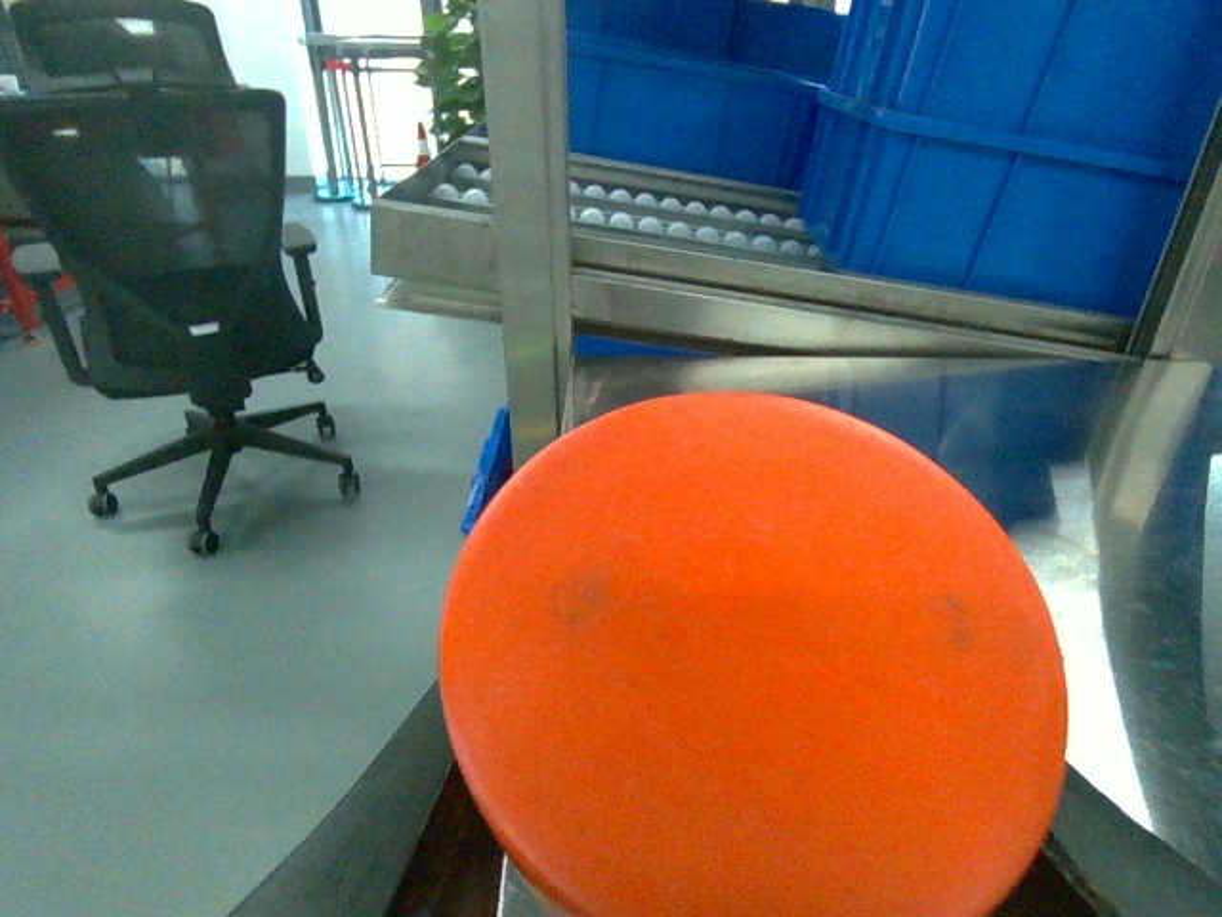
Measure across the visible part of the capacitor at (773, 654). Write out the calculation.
True span ≈ 5.2 cm
Endpoints: (440, 654), (1060, 654)
Apparent span = 1060 - 440 = 620 px
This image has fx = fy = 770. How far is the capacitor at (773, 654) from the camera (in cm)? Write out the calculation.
Depth = focal length * true span / apparent span = 770 * 5.2 / 620 = 6.5 cm
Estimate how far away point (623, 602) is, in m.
0.062
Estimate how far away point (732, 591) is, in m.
0.062
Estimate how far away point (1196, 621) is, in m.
0.416
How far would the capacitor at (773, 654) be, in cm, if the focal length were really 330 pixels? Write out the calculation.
Depth = focal length * true span / apparent span = 330 * 5.2 / 620 = 2.8 cm
